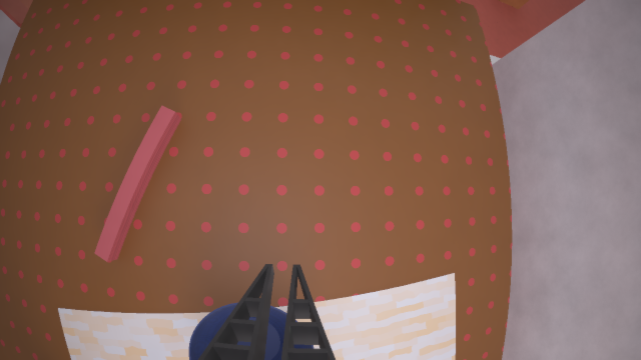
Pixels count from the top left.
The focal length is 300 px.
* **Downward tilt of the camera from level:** 78°
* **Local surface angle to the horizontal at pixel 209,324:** 59°
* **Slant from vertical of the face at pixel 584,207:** 0°
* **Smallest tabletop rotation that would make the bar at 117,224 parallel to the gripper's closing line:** 65°
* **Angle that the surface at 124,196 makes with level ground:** 0°
